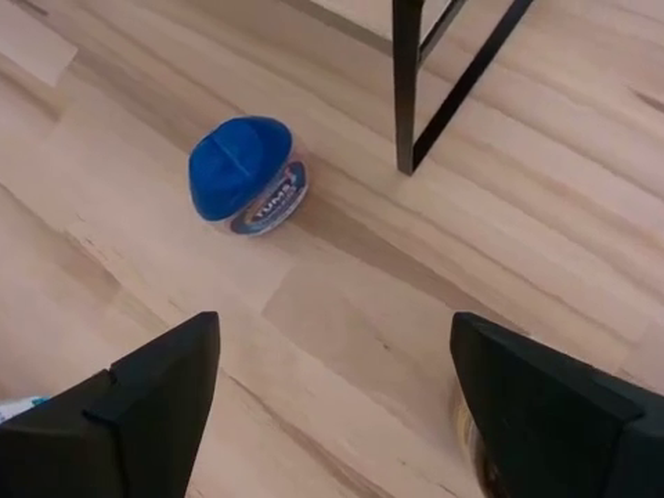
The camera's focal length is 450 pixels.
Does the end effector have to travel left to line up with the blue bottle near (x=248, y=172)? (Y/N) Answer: Y
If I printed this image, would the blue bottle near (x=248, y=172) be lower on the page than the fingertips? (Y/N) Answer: N
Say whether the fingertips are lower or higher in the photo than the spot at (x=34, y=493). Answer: higher
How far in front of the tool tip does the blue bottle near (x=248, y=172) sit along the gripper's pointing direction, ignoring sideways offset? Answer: 147 mm
